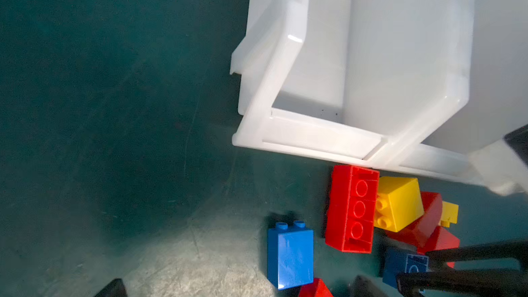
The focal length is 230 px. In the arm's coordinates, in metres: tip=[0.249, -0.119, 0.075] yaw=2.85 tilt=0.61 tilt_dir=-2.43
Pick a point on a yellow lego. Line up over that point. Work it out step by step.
Yellow lego: at (398, 204)
Spot straight below the gripper: (202, 233)
Error right in the picture ≈ 0.162 m
Error up in the picture ≈ 0.012 m
Picture right, in the arm's axes = (cos(yaw), sin(yaw)) = (cos(2.85), sin(2.85)) = (-0.958, 0.287)
Picture up, in the arm's axes = (-sin(yaw), cos(yaw)) = (-0.287, -0.958)
Move = error right · picture right + error up · picture up = 0.162 · (-0.958, 0.287) + 0.012 · (-0.287, -0.958) = (-0.159, 0.035) m
Goal = tip + move = (0.249, -0.119) + (-0.159, 0.035) = (0.090, -0.084) m
Length of the move = √((-0.159)² + 0.035²) = 0.163 m
Lined up before the move (within 0.02 m)? 0.163 ≥ 0.02, so no
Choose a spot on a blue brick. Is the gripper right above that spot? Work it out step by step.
Blue brick: at (290, 240)
Spot straight below the gripper: (202, 233)
Error right in the picture ≈ 0.063 m
Error up in the picture ≈ -0.008 m
Picture right, in the arm's axes = (cos(yaw), sin(yaw)) = (cos(2.85), sin(2.85)) = (-0.958, 0.287)
Picture up, in the arm's axes = (-sin(yaw), cos(yaw)) = (-0.287, -0.958)
Move = error right · picture right + error up · picture up = 0.063 · (-0.958, 0.287) + (-0.008) · (-0.287, -0.958) = (-0.058, 0.026) m
Goal = tip + move = (0.249, -0.119) + (-0.058, 0.026) = (0.191, -0.093) m
Length of the move = √((-0.058)² + 0.026²) = 0.064 m
Lined up (within 0.02 m)? 0.064 ≥ 0.02, so no
